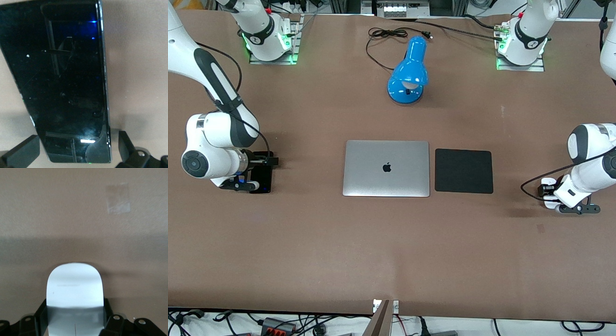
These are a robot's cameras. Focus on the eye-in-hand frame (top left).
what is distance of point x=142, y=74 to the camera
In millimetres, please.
112 millimetres
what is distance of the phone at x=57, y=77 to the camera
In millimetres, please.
99 millimetres
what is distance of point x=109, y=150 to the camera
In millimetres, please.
137 millimetres
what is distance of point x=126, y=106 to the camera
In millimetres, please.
129 millimetres
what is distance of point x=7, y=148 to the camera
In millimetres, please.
170 millimetres
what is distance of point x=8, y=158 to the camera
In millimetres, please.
101 millimetres
